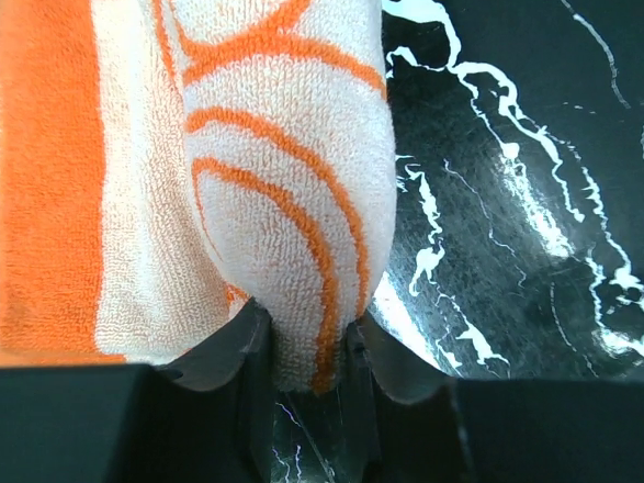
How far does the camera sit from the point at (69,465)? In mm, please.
The point at (69,465) appears at a camera distance of 29 mm.

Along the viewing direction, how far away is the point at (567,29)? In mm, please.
The depth of the point at (567,29) is 178 mm.

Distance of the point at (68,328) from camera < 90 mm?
no

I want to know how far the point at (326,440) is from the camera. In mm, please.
Looking through the camera, the point at (326,440) is about 172 mm away.

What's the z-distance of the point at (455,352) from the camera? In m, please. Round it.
The camera is separated from the point at (455,352) by 0.17 m.

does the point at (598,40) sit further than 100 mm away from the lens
yes

